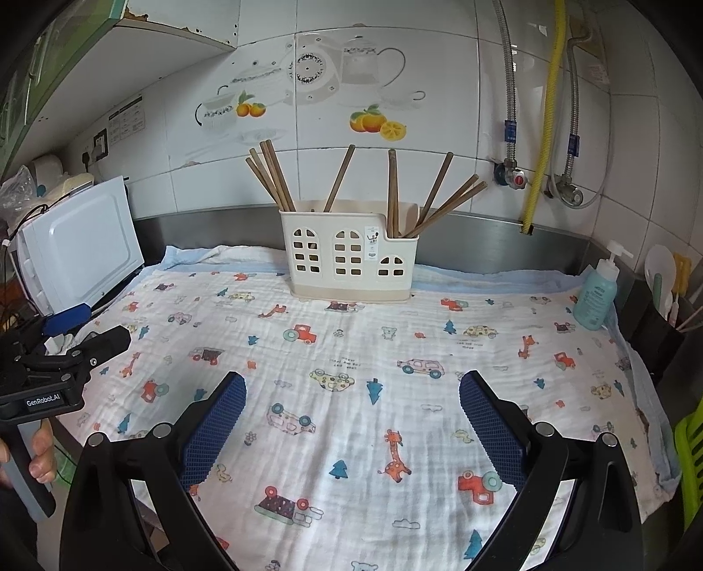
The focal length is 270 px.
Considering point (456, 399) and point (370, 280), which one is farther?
point (370, 280)

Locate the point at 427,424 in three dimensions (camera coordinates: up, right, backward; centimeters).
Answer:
(-12.6, 7.7, -24.2)

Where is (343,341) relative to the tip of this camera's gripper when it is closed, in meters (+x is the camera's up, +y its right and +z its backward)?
(-0.018, -0.010, -0.217)

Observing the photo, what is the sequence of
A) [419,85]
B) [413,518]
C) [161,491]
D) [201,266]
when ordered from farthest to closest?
[201,266] > [419,85] > [413,518] > [161,491]

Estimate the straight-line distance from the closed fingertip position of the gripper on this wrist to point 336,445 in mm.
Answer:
140

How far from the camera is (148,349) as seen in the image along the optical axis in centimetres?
31.6

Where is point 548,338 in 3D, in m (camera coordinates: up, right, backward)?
(-0.061, 0.301, -0.329)

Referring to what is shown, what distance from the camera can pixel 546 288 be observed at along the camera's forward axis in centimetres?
44.4

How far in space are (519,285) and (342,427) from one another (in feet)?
1.401

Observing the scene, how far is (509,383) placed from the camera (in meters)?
0.274

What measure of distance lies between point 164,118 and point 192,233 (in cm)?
30.1

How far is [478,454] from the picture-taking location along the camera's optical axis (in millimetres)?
207

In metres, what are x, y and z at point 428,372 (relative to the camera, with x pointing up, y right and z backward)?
(-0.086, 0.091, -0.300)

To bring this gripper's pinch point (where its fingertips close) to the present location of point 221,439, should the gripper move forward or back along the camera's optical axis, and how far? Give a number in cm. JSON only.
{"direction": "back", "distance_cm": 4.8}

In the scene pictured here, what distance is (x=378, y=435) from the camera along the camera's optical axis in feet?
0.772

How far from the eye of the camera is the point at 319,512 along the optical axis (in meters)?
0.170

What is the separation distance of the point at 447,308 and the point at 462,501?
0.285 meters

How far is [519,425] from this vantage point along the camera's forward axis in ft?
0.219

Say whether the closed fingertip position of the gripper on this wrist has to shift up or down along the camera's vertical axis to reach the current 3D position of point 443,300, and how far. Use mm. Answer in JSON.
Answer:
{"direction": "up", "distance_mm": 34}

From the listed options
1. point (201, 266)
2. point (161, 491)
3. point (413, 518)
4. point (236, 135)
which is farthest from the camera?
point (201, 266)

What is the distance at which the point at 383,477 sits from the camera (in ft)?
0.650

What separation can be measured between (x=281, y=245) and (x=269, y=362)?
0.945ft

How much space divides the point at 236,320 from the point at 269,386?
0.137 meters

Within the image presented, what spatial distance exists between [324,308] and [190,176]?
0.446 metres

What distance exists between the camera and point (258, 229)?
51.8 centimetres

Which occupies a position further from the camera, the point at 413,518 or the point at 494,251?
the point at 494,251

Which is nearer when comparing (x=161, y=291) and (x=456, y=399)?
(x=456, y=399)
